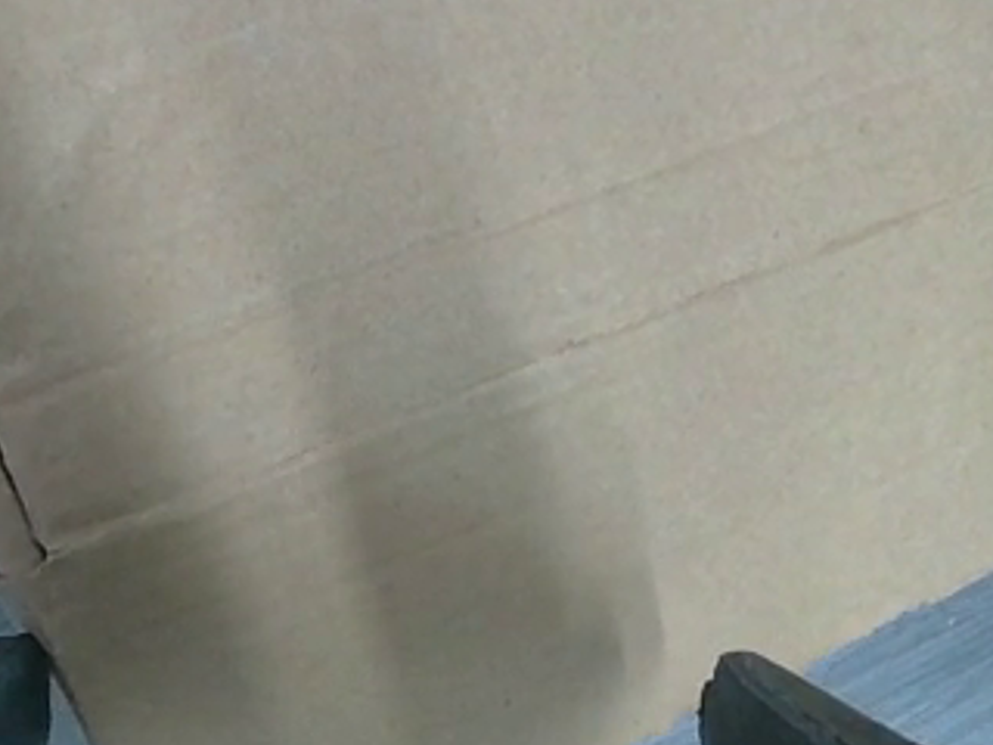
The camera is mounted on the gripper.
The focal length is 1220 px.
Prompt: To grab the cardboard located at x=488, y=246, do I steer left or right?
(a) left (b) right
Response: (b)

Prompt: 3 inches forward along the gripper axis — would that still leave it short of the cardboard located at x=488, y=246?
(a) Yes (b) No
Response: (b)

